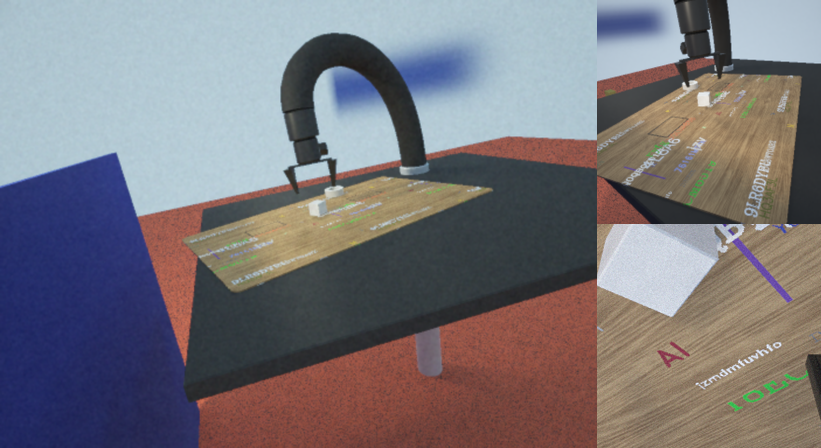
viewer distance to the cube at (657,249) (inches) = 4.8
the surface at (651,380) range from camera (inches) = 8.7
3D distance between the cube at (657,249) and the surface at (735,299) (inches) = 2.6
